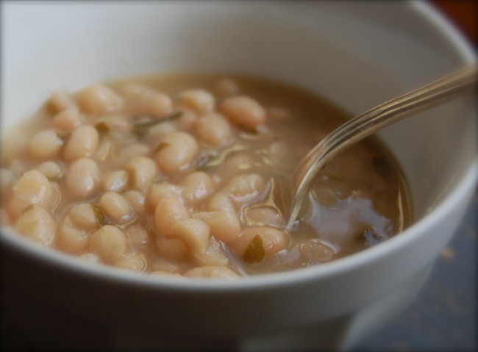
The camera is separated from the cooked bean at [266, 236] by 10.8 in.
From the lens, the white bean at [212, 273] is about 10.1 in away.
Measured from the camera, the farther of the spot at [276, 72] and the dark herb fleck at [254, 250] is the spot at [276, 72].
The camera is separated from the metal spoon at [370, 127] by 11.2 in.
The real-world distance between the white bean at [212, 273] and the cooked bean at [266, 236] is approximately 0.9 in.
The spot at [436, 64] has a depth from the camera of 11.7 in.
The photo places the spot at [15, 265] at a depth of 8.9 in.
